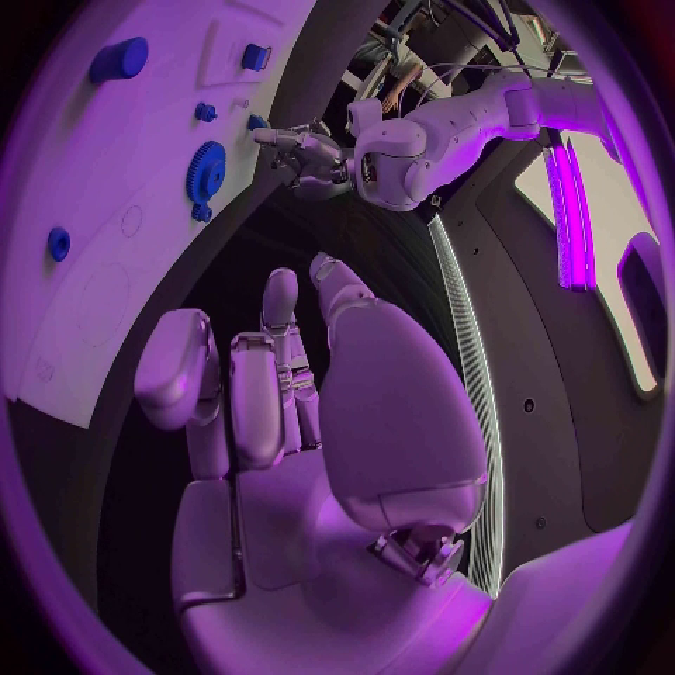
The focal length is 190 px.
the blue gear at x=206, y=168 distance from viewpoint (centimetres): 14.1
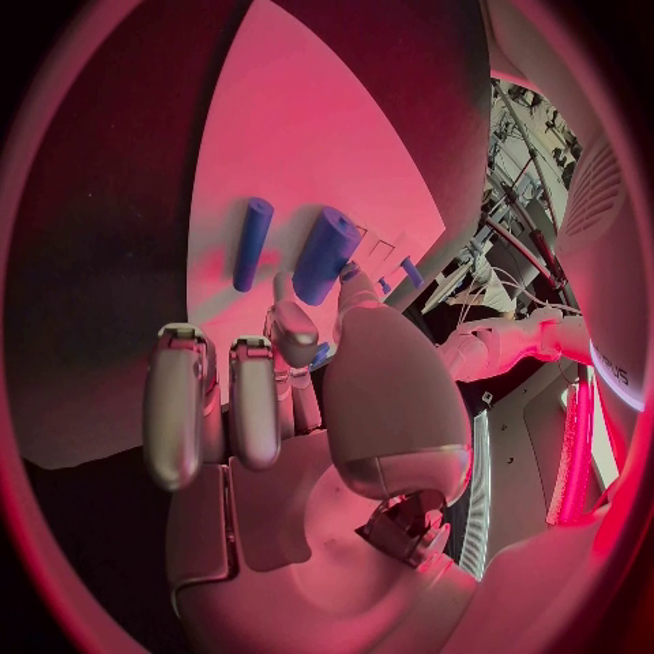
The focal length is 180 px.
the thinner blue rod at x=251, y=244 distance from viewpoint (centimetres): 9.9
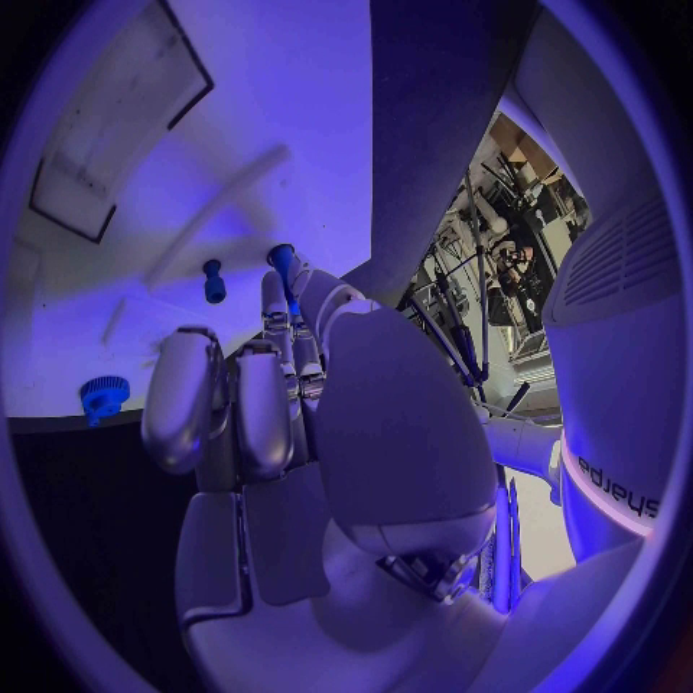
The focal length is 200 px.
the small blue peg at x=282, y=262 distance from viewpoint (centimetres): 12.8
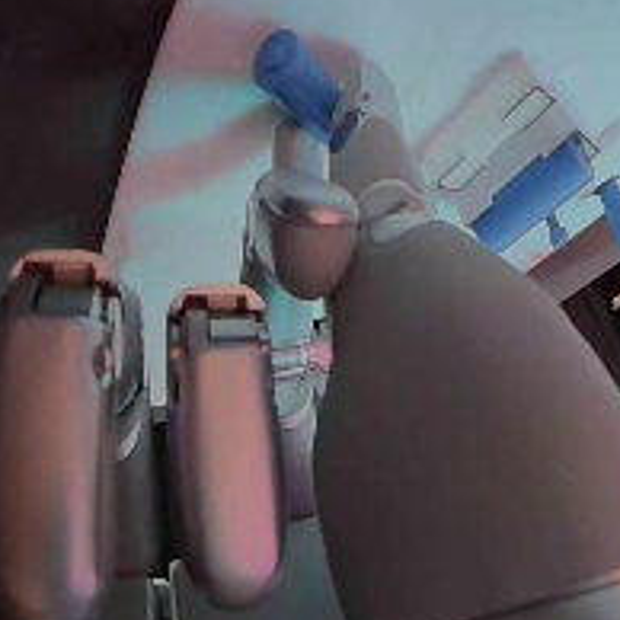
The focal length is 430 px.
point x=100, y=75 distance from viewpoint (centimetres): 9.9
